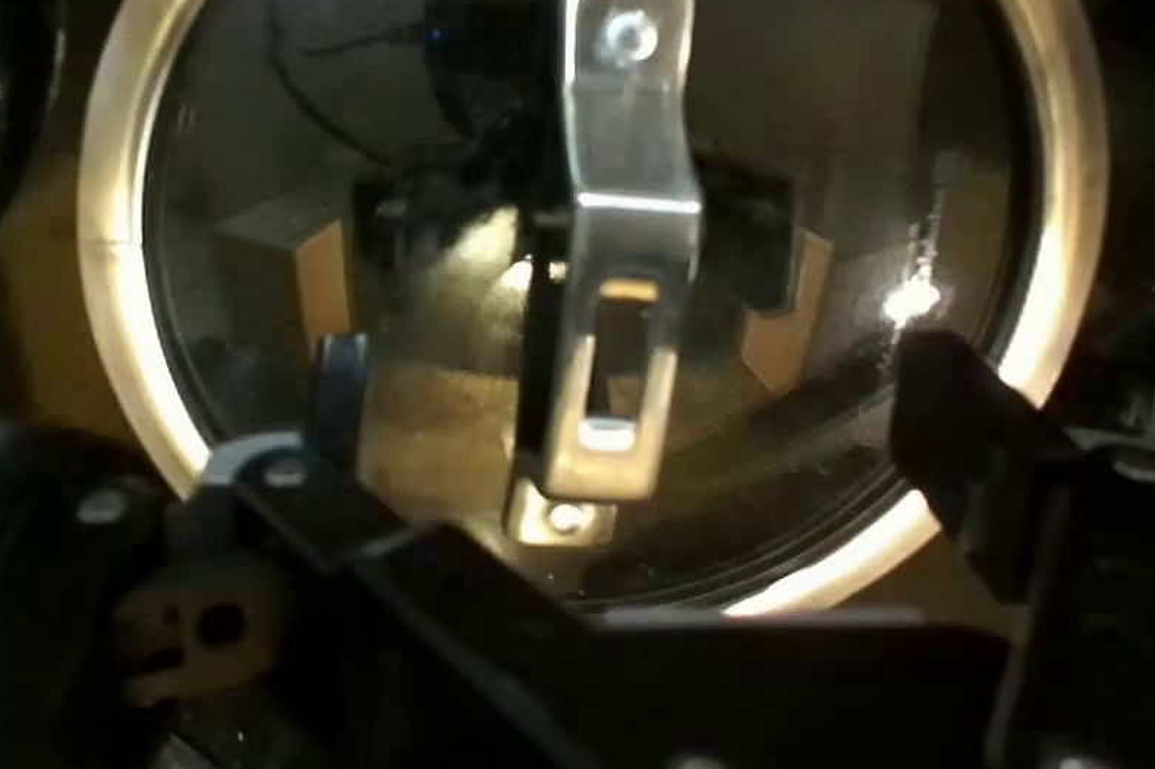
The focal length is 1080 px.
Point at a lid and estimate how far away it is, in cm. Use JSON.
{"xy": [323, 136], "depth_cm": 18.6}
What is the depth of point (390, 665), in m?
0.10
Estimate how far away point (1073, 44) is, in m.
0.18
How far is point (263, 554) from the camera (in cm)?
11.4
